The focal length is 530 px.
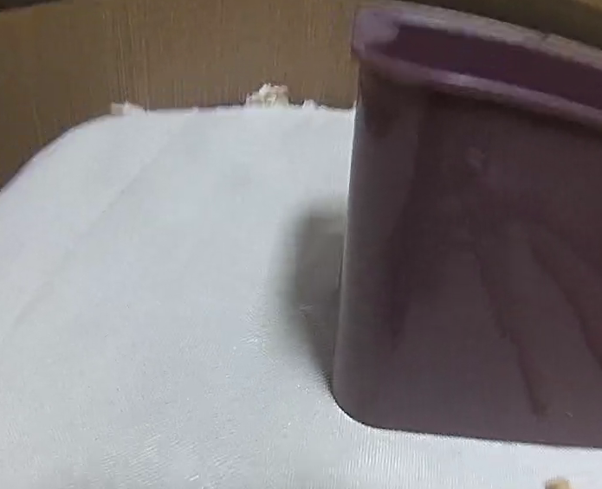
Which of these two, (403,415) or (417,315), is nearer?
(417,315)

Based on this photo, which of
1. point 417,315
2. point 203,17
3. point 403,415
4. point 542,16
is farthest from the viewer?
point 203,17

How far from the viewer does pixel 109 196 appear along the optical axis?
0.838 ft

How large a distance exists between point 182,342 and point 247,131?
17.6cm

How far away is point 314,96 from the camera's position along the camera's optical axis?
0.341 metres

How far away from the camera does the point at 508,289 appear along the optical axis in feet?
0.380

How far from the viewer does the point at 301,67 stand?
330mm

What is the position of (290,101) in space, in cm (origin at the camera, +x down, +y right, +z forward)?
(-9.5, -0.7, 34.4)

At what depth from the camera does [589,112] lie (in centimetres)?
9.0

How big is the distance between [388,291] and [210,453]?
0.223 ft

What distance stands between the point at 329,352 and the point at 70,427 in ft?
0.286

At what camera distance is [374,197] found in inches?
4.51

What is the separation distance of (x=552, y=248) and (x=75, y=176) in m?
0.245

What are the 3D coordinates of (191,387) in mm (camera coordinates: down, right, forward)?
(43, -34, 159)

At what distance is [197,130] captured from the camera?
320 millimetres

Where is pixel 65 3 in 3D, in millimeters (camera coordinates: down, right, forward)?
(-177, -157, 318)

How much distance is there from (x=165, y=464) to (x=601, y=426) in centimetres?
13.2

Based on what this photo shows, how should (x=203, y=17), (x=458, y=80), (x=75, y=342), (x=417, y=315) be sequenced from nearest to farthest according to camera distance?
(x=458, y=80) < (x=417, y=315) < (x=75, y=342) < (x=203, y=17)

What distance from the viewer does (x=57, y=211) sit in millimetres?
244

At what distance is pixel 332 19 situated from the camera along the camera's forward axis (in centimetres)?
31.0

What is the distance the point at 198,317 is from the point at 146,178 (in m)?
0.113

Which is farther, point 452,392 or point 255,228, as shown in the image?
point 255,228

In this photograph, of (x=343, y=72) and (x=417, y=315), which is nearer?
(x=417, y=315)
